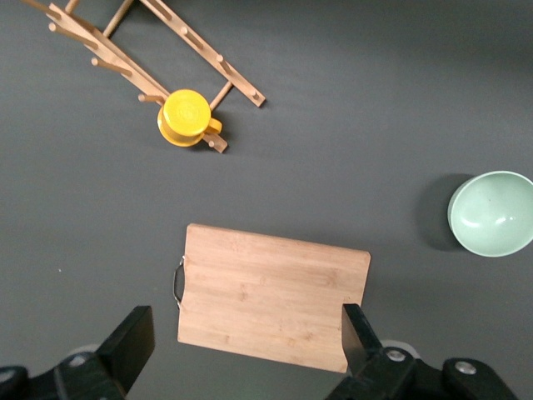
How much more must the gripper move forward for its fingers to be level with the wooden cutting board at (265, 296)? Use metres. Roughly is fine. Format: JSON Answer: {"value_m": 0.42}
